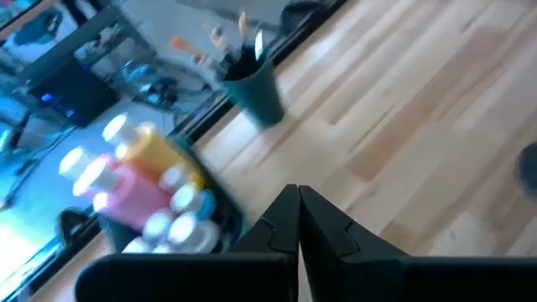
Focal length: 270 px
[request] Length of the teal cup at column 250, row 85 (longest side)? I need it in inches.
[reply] 3.9 in
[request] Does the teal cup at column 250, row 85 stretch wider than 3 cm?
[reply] Yep
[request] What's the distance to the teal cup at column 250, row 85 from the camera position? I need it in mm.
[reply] 346 mm
